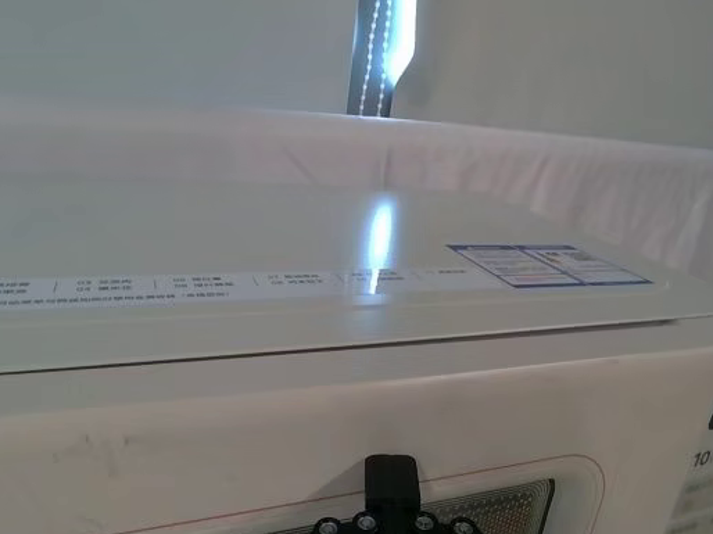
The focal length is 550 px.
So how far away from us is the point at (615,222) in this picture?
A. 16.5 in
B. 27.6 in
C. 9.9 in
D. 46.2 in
B.
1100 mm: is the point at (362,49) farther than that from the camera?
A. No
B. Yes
A.
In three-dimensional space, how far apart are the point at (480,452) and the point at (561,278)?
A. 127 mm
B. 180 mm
A.
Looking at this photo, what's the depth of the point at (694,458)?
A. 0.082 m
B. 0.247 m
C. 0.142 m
B.
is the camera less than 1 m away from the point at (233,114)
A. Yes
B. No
A.
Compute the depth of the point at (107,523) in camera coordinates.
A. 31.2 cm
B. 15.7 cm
B.
